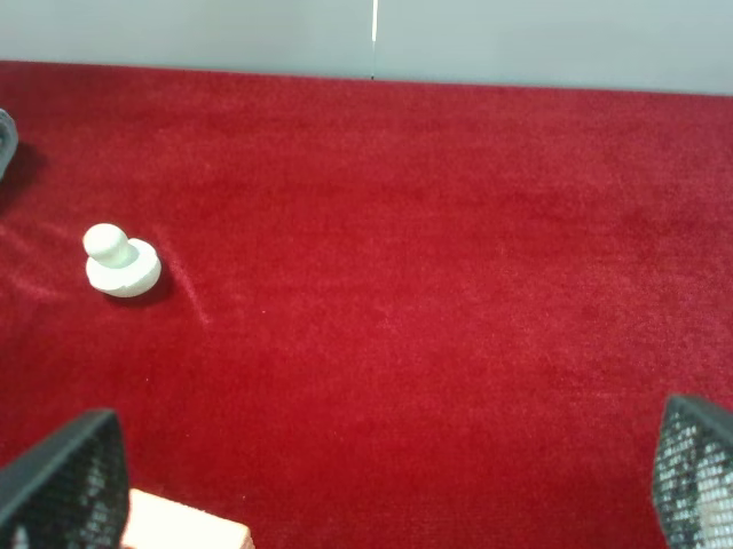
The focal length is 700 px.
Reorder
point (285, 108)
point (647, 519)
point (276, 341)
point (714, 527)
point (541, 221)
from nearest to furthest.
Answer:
point (714, 527) < point (647, 519) < point (276, 341) < point (541, 221) < point (285, 108)

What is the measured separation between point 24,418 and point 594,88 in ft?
1.823

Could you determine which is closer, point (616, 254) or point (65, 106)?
point (616, 254)

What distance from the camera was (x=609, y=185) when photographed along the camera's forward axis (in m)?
0.571

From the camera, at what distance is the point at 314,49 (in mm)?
651

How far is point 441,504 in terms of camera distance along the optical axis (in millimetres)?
388

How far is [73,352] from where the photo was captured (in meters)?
0.444

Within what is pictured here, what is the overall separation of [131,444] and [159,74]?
37.7cm

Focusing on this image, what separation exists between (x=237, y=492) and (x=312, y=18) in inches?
16.72

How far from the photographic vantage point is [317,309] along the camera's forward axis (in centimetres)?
47.4

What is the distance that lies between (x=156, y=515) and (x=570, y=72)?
0.528 meters

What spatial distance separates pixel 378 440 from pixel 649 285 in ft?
0.763

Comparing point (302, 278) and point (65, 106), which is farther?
point (65, 106)

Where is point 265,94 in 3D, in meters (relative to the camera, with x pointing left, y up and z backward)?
(0.094, 0.164, -0.636)

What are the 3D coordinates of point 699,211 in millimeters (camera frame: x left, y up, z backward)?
(-260, 50, -554)

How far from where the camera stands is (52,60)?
0.667m

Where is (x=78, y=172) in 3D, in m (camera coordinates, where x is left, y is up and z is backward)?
(0.229, 0.081, -0.556)

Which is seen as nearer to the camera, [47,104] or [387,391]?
[387,391]

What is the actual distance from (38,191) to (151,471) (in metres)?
0.262

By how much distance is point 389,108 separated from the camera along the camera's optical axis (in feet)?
2.065

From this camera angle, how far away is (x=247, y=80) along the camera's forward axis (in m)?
0.647

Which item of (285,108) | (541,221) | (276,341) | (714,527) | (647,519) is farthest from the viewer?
(285,108)

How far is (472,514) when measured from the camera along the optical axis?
385 millimetres
